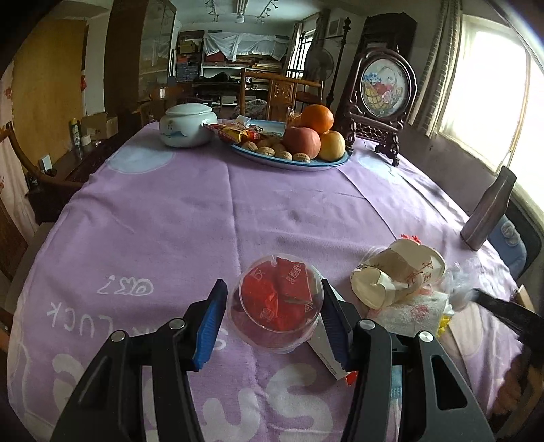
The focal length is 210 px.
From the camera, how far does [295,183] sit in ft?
1.16

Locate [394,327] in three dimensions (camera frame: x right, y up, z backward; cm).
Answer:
(10.2, -8.1, -14.0)

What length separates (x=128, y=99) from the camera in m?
1.37

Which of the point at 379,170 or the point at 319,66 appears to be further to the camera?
the point at 319,66

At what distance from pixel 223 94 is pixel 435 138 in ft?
11.16

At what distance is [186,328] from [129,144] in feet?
1.71

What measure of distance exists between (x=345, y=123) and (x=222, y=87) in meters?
3.42

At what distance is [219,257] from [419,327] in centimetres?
20.1

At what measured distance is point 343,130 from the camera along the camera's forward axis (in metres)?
0.51

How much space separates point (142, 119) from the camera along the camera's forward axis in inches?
53.09

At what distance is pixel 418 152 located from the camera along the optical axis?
1.21 meters

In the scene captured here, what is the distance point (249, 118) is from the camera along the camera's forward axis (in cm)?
47.3

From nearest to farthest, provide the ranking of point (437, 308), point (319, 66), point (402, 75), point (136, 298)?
point (437, 308), point (136, 298), point (402, 75), point (319, 66)

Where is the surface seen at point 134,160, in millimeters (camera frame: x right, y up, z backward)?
(-282, 144, -338)

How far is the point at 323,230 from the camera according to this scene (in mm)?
270

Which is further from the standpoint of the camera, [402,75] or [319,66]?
[319,66]

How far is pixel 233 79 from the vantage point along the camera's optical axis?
116.26 inches
